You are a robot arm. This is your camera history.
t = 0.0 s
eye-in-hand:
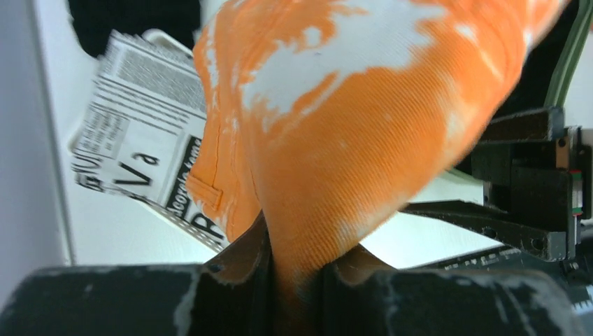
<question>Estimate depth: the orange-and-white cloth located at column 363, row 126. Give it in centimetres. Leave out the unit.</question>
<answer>9</answer>
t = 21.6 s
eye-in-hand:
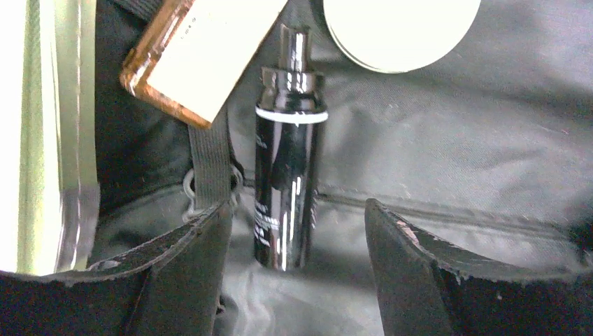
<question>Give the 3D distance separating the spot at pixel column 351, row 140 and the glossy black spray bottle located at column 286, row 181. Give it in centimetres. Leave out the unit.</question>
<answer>6</answer>
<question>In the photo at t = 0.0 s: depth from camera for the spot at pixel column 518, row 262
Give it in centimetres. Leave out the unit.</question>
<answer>51</answer>
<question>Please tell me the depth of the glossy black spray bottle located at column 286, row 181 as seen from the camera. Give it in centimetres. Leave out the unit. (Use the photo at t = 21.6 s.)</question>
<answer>16</answer>
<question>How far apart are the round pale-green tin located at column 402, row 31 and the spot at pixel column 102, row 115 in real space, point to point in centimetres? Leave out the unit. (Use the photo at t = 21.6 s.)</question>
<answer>14</answer>
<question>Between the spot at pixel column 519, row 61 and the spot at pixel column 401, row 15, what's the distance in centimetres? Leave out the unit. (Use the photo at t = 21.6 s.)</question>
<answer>8</answer>
